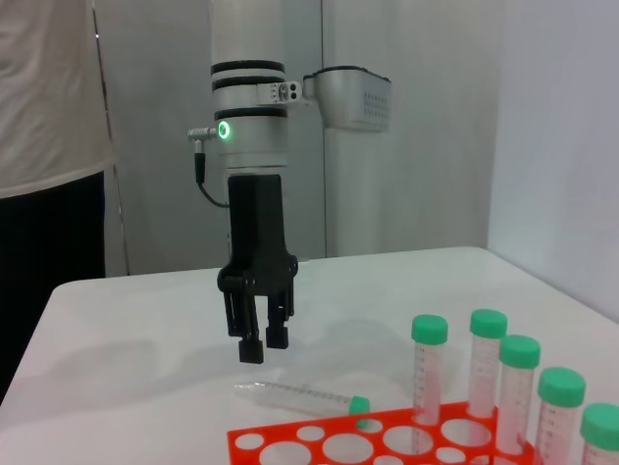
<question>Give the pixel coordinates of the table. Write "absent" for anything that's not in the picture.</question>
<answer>column 142, row 339</answer>
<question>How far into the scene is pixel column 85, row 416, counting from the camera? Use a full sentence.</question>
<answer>Pixel column 85, row 416 appears at a camera distance of 0.484 m.</answer>
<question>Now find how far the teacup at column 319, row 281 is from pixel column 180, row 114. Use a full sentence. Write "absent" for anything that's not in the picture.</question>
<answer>absent</answer>
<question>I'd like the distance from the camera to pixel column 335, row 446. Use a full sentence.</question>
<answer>The estimated depth of pixel column 335, row 446 from the camera is 0.366 m.</answer>
